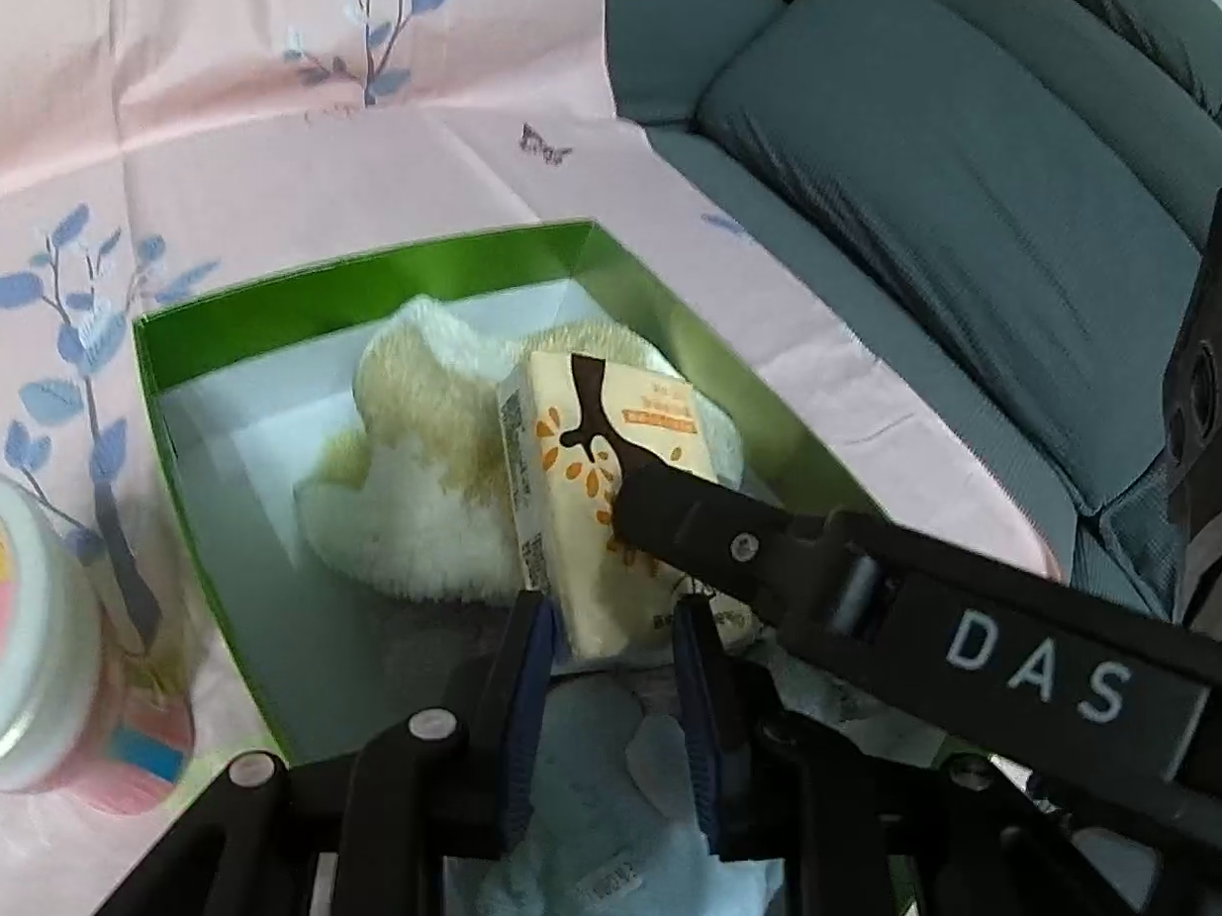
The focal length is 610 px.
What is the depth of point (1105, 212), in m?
0.464
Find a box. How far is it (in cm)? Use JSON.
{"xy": [244, 372], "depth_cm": 18.7}
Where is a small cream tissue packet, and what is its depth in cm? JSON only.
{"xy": [580, 421], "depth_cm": 13.5}
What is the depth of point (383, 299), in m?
0.212
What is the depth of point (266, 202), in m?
0.288
